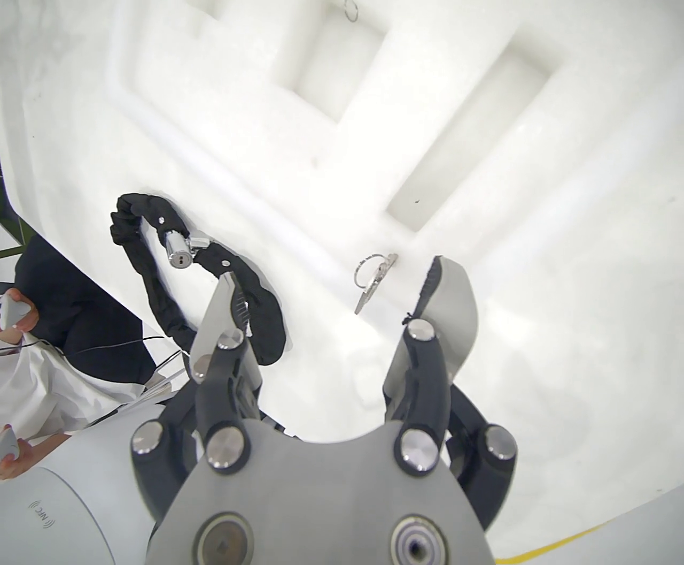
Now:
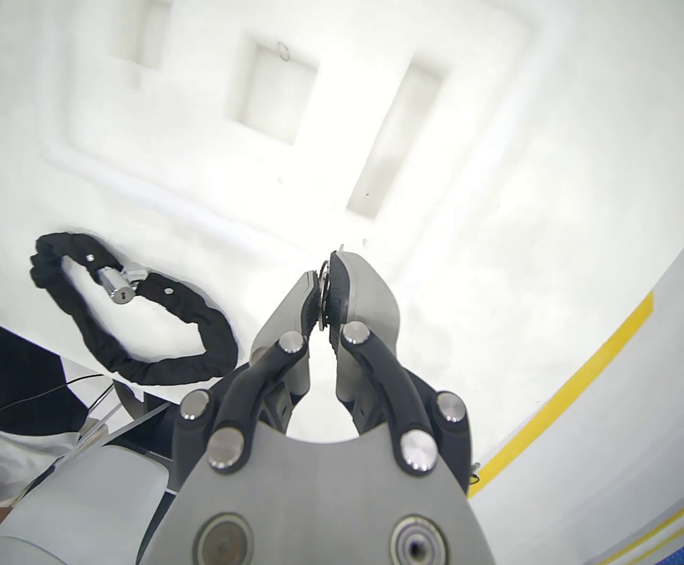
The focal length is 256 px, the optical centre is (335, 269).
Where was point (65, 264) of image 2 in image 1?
[143, 225]
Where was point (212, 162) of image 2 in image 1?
[281, 113]
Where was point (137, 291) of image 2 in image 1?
[195, 258]
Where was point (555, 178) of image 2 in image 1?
out of view
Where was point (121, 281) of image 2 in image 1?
[182, 246]
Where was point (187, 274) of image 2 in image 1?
[247, 250]
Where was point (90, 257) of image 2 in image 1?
[161, 219]
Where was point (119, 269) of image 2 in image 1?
[185, 235]
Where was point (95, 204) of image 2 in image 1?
[172, 167]
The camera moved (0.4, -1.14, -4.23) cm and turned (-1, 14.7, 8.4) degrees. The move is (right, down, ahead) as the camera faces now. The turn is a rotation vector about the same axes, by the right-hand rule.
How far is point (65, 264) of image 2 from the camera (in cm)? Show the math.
In image 1: (143, 225)
Lens distortion: too large to triangulate
Estimated depth ≈ 26.3 cm
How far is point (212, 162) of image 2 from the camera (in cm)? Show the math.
In image 1: (281, 113)
Lens distortion: small
With the camera's turn undone = (281, 113) rotated by (1, -14.7, -8.4) degrees = (179, 105)
Disparity in y = 105 − 162 = -57 px
Pixels from centre = 105 − 269 = -164 px
Depth = (focal length × move down − pixels from centre × move ahead) / disparity = (256 × (-1.14) − (-164) × (-4.23)) / (-57) = (-291.84 − 693.72) / (-57) = -985.56 / (-57) = 17.3 cm
